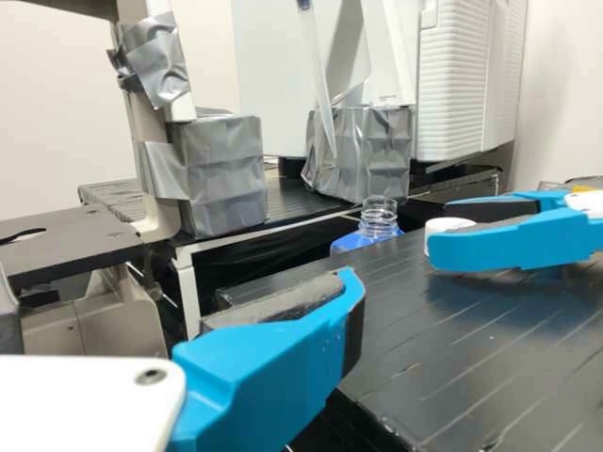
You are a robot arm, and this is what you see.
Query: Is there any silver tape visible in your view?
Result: Yes, there is silver tape.
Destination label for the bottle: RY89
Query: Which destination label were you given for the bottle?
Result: RY89
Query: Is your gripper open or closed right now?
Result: Your gripper is open, with its two fingers spread apart.
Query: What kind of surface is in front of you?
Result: A dark, slatted tabletop
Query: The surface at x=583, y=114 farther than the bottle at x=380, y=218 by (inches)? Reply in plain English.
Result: Approximately 11.0 in.
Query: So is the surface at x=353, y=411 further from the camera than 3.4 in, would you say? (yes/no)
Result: Yes
